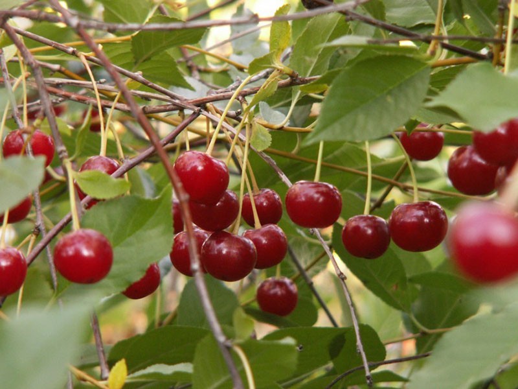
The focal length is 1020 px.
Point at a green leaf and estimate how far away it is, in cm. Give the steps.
Position in the image: (372, 98)
Opposite edges: (306, 139), (427, 66)
Size in the image = √((427 - 306)² + (139 - 66)²) = 141 px
Physical size ≈ 4.7 cm
Depth = focal length · physical size / size in the image = 1020 · 4.7 / 141 = 34.0 cm
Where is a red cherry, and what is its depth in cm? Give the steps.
Position in the image: (83, 256)
Opposite edges: (54, 255), (112, 256)
Size in the image = √((112 - 54)² + (256 - 255)²) = 58 px
Physical size ≈ 1.9 cm
Depth = focal length · physical size / size in the image = 1020 · 1.9 / 58 = 33.4 cm
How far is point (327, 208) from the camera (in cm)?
39.6
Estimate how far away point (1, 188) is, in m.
0.299
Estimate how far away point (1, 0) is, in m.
0.409
